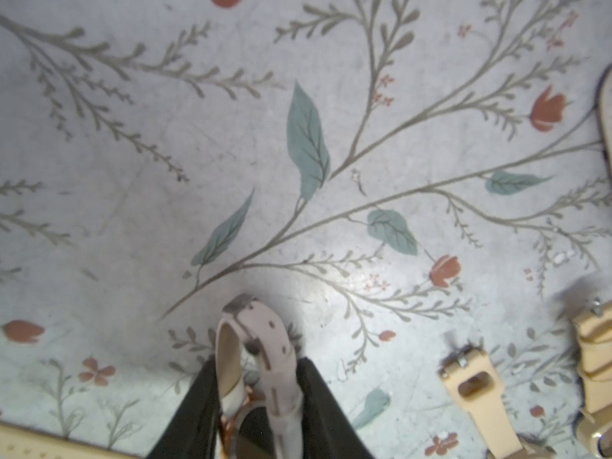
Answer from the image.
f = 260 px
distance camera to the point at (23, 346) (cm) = 7.3
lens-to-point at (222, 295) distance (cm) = 8.6
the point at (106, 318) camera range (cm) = 7.8
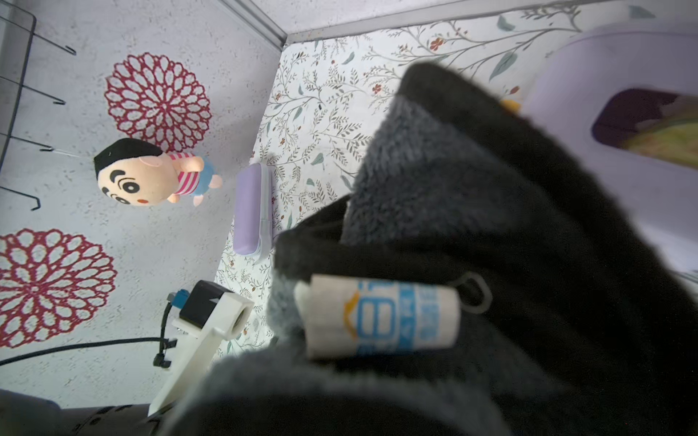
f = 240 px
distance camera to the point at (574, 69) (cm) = 16.1
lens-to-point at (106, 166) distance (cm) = 37.7
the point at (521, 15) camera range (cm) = 26.9
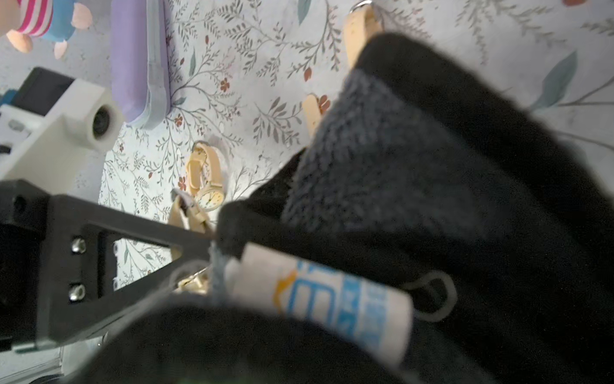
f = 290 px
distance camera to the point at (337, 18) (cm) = 24.2
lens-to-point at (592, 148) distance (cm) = 16.4
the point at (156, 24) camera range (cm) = 36.0
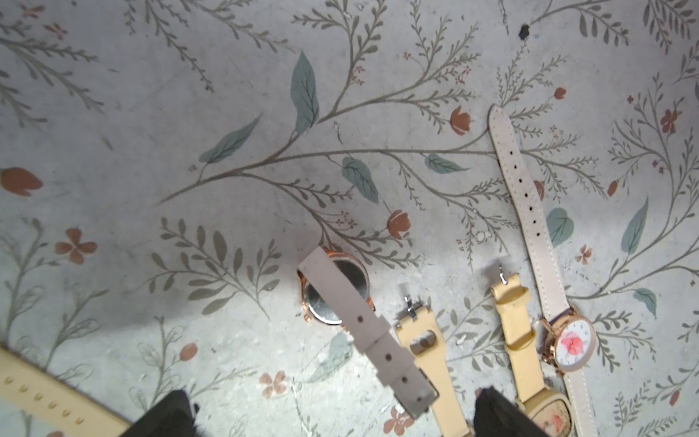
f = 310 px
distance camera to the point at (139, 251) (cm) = 11.9
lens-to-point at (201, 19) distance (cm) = 11.9
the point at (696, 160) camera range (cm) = 20.0
